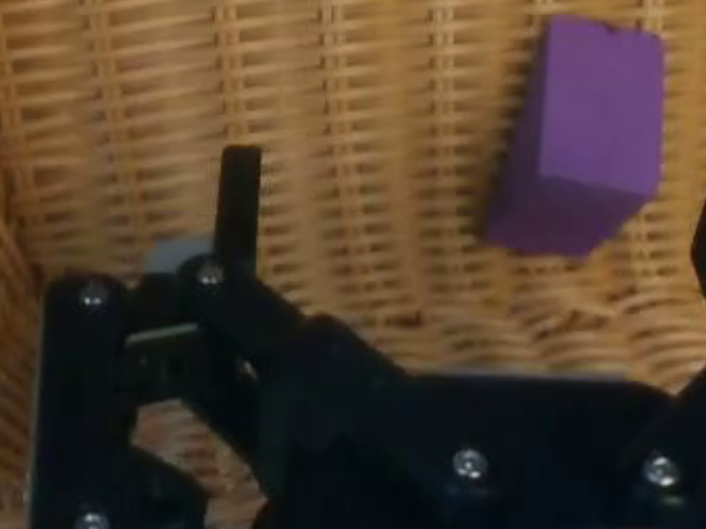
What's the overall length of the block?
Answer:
Approximately 5.7 centimetres.
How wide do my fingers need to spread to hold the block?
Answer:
Approximately 3.6 centimetres.
